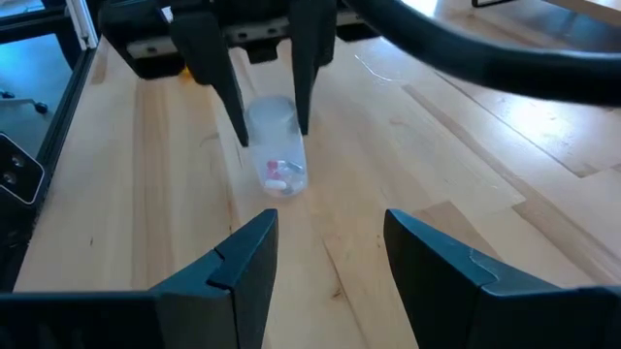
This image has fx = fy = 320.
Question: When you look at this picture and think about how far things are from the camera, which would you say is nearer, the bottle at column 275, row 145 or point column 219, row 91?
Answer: It's point column 219, row 91.

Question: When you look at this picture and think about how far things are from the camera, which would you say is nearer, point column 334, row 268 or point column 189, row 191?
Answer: It's point column 334, row 268.

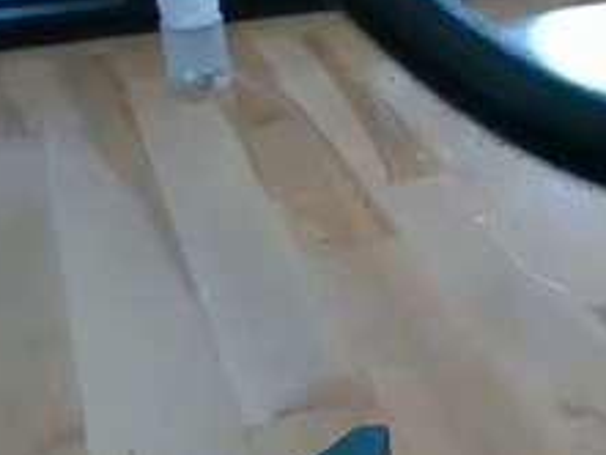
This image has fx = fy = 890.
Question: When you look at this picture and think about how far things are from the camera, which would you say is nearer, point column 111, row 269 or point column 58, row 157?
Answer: It's point column 111, row 269.

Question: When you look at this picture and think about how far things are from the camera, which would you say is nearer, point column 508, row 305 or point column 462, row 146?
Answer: It's point column 508, row 305.

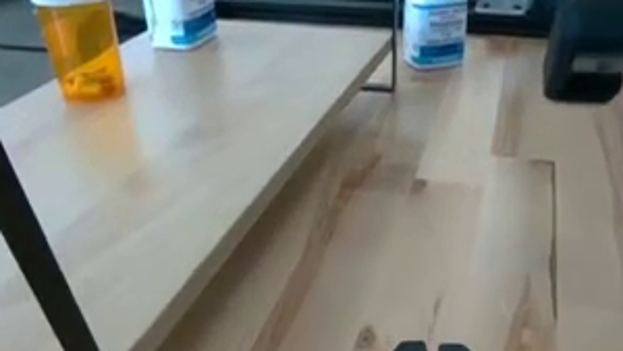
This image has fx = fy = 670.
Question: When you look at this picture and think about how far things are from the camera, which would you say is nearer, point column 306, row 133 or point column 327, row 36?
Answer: It's point column 306, row 133.

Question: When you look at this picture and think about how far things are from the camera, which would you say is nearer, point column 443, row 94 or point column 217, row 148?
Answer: It's point column 217, row 148.

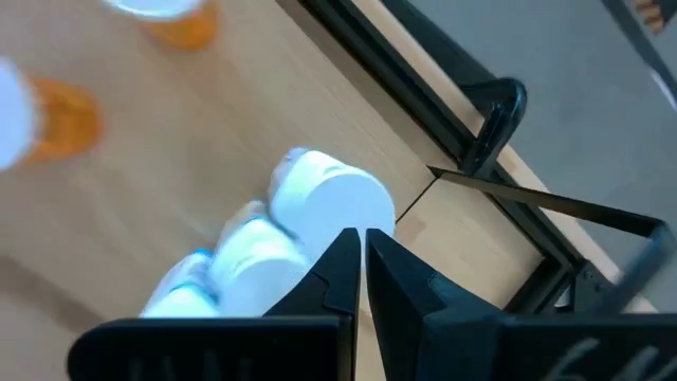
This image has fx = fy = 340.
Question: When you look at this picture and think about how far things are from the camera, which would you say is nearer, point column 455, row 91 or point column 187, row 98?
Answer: It's point column 187, row 98.

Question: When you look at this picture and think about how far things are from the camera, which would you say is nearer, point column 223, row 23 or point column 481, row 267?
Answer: It's point column 223, row 23.

